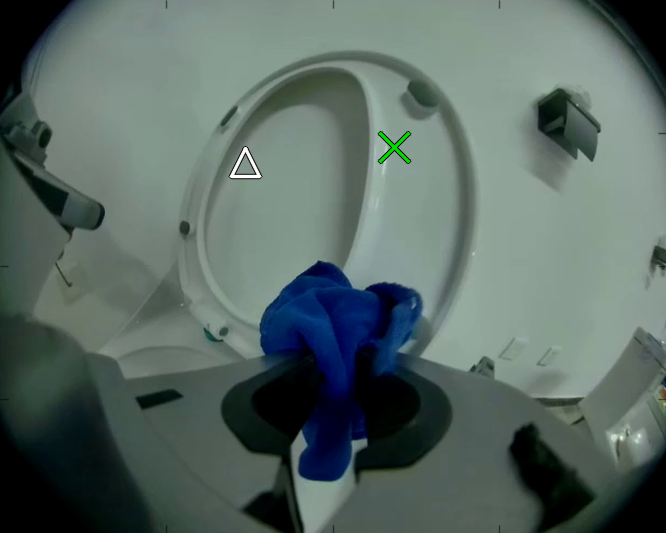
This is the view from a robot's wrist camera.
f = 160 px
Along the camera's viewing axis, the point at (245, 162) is 197mm out.
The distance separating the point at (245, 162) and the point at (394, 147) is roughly 200mm.
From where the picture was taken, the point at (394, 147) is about 124mm away.
